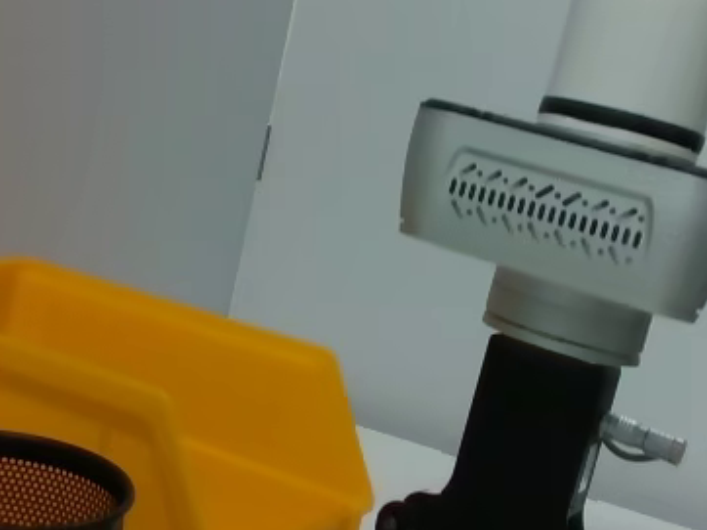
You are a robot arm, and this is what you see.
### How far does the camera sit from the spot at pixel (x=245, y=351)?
0.558m, roughly.

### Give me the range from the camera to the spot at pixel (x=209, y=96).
Around 0.827m.

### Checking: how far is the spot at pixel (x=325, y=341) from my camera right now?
0.929m.

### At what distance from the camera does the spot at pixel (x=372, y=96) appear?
Somewhere near 0.906m.

